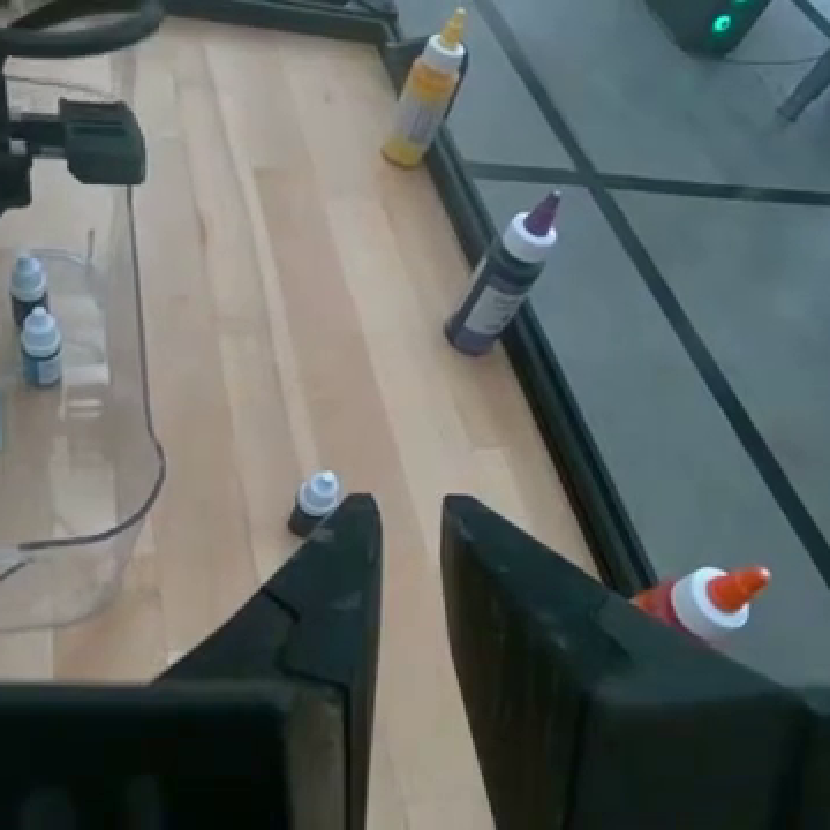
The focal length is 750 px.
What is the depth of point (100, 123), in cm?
31.4
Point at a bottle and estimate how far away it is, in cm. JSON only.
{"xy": [512, 263], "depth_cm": 43.1}
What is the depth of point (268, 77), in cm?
61.2
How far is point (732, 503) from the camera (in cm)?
164.7
